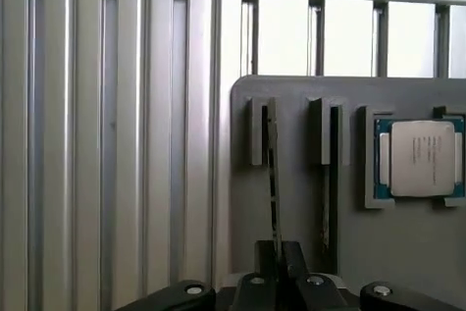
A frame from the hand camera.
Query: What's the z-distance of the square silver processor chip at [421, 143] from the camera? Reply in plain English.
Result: It's 8.4 inches away.
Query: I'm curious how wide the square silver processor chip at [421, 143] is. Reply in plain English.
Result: I'd say 1.5 inches.
